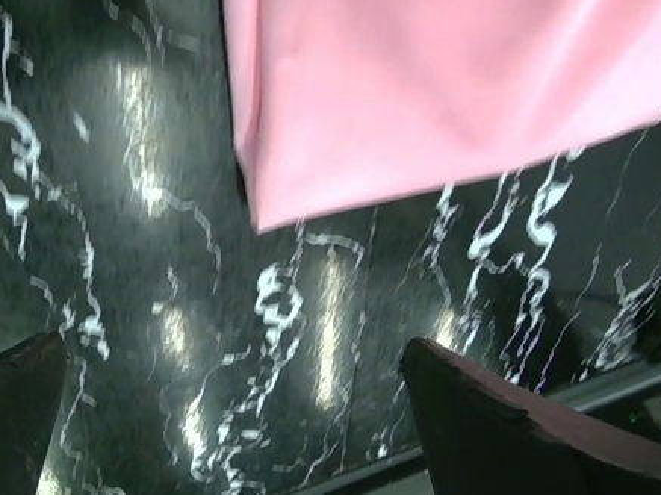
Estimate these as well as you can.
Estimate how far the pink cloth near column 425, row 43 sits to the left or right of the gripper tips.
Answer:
6.8 centimetres to the right
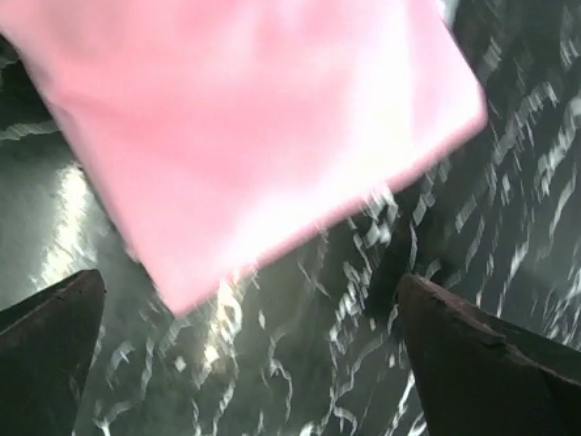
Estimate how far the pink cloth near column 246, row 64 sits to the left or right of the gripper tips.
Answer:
0.4 centimetres to the left
